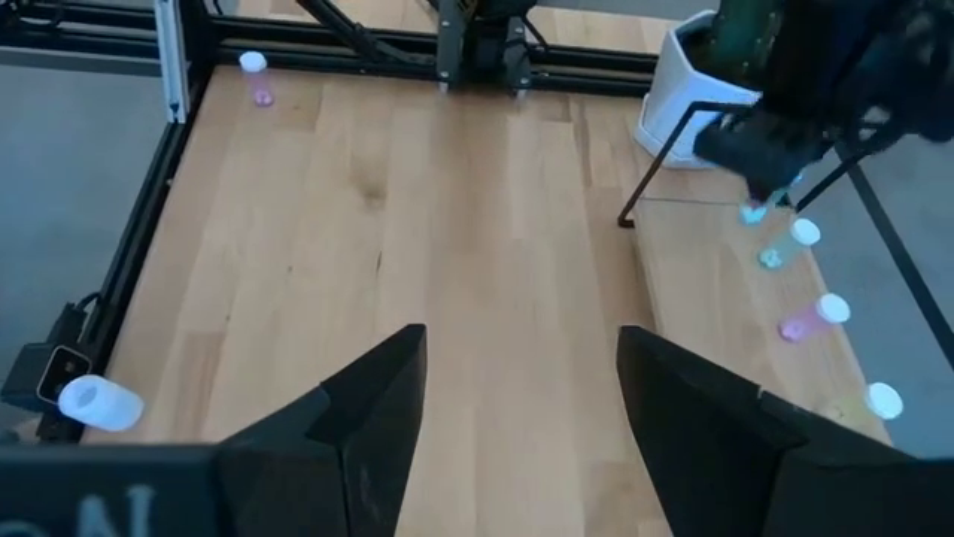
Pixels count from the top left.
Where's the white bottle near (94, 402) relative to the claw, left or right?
Left
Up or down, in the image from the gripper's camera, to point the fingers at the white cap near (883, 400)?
Down
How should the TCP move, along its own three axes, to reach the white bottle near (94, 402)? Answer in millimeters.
299 mm left, 170 mm down, 204 mm forward
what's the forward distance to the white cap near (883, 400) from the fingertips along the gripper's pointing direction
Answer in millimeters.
227 mm
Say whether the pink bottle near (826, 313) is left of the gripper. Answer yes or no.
No
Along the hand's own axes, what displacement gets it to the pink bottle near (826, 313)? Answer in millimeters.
299 mm right, 135 mm down, 284 mm forward
